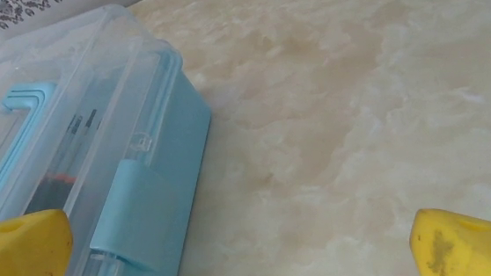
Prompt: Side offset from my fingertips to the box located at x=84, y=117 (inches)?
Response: 3.4 left

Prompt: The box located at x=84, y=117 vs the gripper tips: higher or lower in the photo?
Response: higher

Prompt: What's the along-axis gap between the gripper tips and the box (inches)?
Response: 3.8

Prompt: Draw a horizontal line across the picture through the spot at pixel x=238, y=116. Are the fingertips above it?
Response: no

